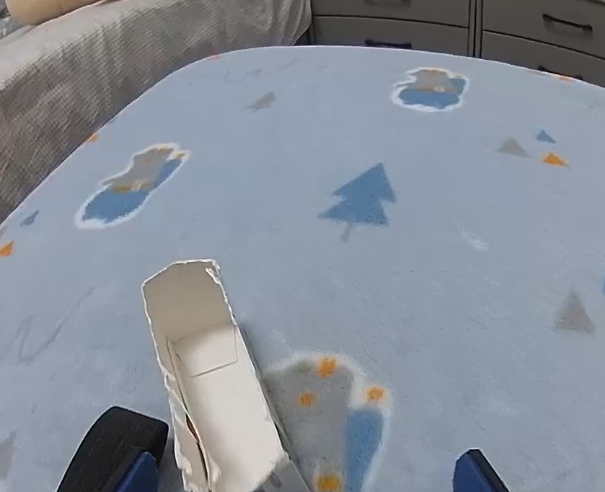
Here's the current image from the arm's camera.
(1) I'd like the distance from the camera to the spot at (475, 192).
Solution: The depth is 8.6 in.
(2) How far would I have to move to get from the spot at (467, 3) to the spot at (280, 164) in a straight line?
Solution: Around 39.8 in, point to point.
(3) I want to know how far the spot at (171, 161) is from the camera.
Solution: 11.0 in from the camera.
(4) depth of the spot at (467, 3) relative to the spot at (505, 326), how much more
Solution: About 31.6 in further away.
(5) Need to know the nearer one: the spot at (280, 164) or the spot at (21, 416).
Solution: Pretty sure it's the spot at (21, 416).
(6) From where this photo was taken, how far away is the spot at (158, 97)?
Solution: It's 15.0 in away.
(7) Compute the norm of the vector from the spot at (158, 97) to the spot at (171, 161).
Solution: 5.5 in
